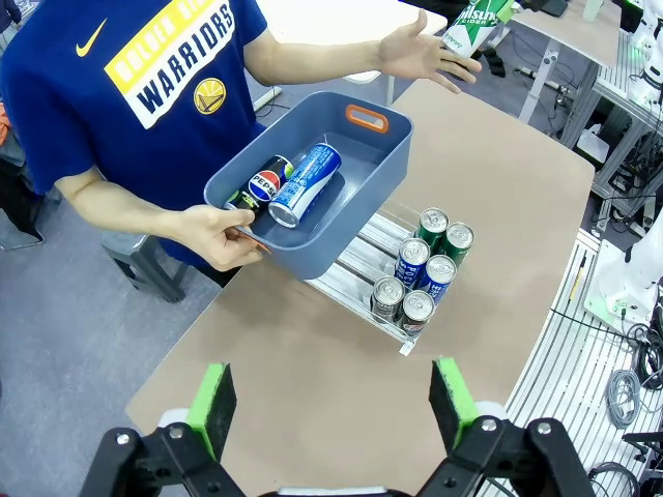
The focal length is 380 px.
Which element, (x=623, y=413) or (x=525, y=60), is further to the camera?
(x=525, y=60)

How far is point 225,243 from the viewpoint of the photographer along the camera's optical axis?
1.636 ft

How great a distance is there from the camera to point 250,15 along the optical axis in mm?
579

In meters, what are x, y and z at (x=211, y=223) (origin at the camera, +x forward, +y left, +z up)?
(0.470, 0.159, 0.036)

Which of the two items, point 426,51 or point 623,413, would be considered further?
point 623,413

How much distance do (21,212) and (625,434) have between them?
8.975ft

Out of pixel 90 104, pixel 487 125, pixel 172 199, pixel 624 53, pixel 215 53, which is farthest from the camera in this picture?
pixel 624 53

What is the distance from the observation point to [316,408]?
2.089 ft

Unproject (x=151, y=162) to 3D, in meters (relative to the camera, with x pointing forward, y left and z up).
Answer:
(0.549, 0.296, 0.145)

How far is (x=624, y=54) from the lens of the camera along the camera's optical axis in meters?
1.388

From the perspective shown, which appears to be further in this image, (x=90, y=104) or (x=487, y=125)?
(x=487, y=125)

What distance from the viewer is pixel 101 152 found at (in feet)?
1.612

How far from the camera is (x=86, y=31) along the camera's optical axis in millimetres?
349

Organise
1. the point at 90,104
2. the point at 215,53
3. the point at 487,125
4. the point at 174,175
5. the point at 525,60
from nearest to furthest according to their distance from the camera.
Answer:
the point at 90,104
the point at 215,53
the point at 174,175
the point at 487,125
the point at 525,60

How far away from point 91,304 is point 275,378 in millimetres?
1526

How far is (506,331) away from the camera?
684mm

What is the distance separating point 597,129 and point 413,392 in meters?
2.037

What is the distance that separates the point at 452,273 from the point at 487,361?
8.41 inches

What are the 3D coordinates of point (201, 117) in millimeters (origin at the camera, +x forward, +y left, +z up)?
(573, 221, 224)

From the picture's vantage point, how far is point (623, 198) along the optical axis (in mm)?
1612

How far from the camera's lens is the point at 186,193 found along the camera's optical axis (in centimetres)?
66.4

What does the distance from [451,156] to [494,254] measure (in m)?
0.277

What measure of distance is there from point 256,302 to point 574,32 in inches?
67.83
